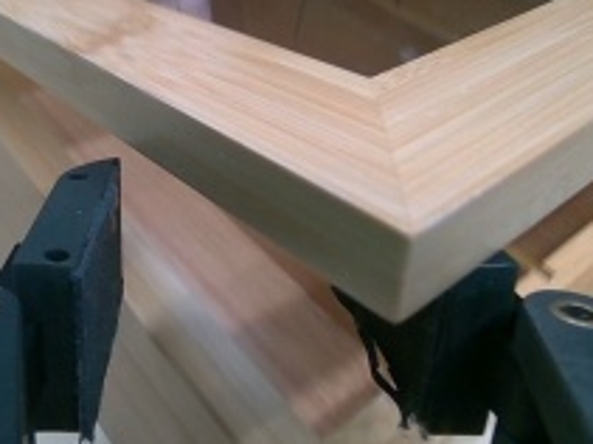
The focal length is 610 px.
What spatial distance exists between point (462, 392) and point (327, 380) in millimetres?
115

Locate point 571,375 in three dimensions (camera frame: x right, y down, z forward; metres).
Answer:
(0.027, 0.015, 0.068)

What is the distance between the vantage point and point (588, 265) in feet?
0.443

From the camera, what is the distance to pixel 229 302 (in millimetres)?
208

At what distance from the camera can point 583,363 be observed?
2.72 inches

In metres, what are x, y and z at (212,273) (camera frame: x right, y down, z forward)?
(-0.030, 0.018, 0.215)

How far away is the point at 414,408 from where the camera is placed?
86 mm

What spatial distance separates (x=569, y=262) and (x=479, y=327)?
0.204 ft

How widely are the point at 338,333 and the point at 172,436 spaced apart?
0.103m

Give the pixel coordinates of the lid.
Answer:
(262, 111)

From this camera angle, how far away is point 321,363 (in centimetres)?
20.0

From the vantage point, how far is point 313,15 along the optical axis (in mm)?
276

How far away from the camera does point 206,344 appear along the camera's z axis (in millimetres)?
97

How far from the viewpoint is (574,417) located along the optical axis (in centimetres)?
6.5

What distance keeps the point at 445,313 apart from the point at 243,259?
5.78 inches
